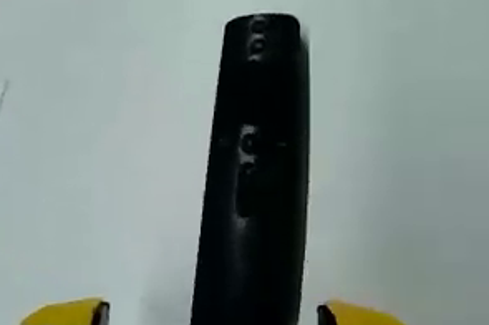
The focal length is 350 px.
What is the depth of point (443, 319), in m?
0.11
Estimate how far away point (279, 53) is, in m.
0.16
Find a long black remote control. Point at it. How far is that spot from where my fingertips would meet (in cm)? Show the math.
Where the fingertips would meet: pixel (210, 261), depth ≈ 12.4 cm
Long black remote control: pixel (254, 221), depth ≈ 13.5 cm
Forward = object depth − fingertip depth = 13.5 − 12.4 = 1.1 cm
Right of the fingertips ≈ 1.7 cm
Down from the fingertips ≈ -1.3 cm
Total distance = √(forward² + right² + down²) = √(1.1² + 1.7² + (-1.3)²) = 2.4 cm
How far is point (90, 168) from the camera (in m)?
0.18
